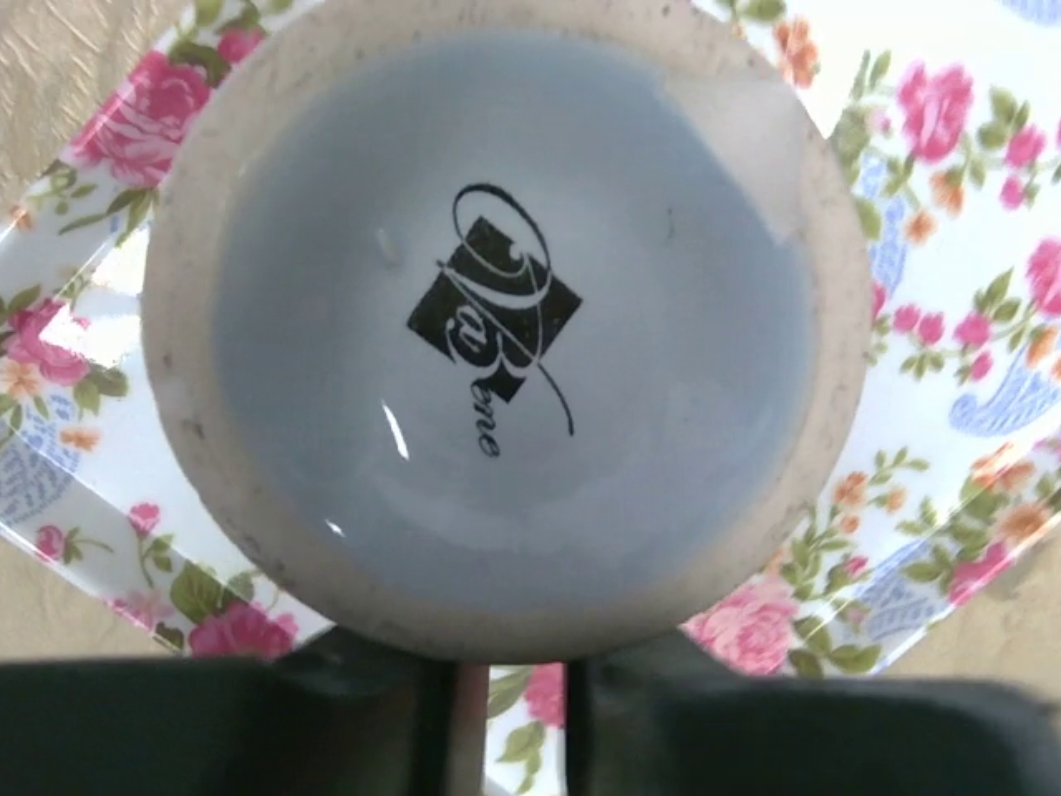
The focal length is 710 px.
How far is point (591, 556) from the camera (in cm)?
7.9
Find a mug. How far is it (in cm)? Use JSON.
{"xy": [506, 297], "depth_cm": 7.5}
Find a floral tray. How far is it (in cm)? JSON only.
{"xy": [1041, 123], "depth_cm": 16.1}
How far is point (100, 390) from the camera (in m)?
0.15
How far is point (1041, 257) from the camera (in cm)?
17.1
